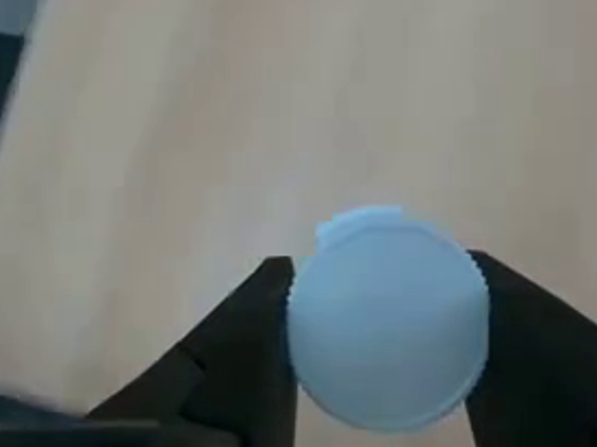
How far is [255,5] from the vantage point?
23.5 centimetres

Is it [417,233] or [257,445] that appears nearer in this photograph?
[257,445]

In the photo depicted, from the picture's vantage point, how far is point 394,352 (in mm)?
91

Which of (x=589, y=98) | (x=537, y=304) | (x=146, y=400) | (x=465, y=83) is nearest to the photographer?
(x=146, y=400)

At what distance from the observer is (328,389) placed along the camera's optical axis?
0.300 ft

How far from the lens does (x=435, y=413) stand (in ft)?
0.300

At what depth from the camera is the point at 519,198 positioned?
0.901 feet

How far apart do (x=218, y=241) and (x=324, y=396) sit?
0.462ft

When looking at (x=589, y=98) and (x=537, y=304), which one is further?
(x=589, y=98)

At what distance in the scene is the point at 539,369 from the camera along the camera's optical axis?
7.1cm

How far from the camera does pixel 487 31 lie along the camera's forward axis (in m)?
0.272

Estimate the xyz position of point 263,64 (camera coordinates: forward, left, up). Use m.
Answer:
(0.233, 0.012, 0.054)

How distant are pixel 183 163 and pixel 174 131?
12mm

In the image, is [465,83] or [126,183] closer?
[126,183]

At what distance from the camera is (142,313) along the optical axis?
0.752ft

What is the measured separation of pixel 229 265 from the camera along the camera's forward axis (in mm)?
227

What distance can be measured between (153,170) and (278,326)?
157mm

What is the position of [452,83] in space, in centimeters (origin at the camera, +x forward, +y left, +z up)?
(25.6, -5.7, 5.2)

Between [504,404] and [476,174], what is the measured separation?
19.0 centimetres

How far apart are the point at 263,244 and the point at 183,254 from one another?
2.6 cm

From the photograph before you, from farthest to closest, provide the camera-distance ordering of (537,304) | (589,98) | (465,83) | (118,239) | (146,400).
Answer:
(589,98)
(465,83)
(118,239)
(537,304)
(146,400)

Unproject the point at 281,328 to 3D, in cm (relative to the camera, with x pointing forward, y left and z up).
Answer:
(8.5, 0.2, -1.2)

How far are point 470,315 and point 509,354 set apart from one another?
0.42 inches
